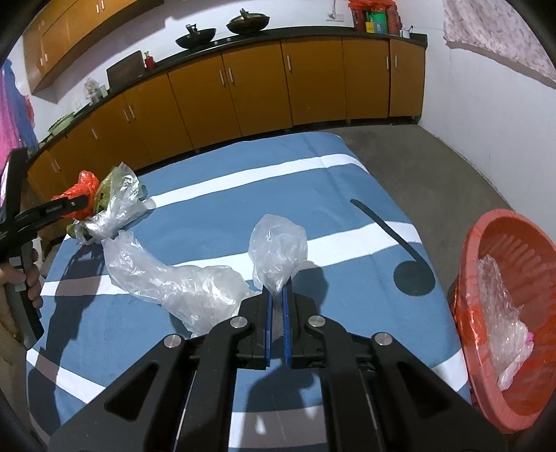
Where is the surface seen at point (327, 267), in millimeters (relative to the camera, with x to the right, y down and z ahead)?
(37, 31, 158)

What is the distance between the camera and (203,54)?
3.096ft

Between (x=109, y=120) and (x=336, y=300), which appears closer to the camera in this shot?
(x=336, y=300)

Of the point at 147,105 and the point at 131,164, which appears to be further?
the point at 131,164

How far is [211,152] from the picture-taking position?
33.3 centimetres

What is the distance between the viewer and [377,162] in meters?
1.093

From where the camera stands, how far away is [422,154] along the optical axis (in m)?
1.112

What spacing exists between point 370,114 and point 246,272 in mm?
1661

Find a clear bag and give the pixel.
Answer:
[278,254]

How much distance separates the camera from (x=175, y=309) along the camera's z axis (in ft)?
0.347

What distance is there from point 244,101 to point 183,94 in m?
0.418

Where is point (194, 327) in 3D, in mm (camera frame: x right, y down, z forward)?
(-49, 59, 108)

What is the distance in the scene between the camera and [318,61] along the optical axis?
3.502ft

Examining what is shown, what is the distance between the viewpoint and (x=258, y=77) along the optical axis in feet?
3.673

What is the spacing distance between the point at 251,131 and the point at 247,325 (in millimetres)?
1514

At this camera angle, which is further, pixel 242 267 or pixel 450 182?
pixel 450 182

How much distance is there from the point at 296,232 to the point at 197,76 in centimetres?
143.2

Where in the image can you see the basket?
[487,382]

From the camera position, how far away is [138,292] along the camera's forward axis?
107mm
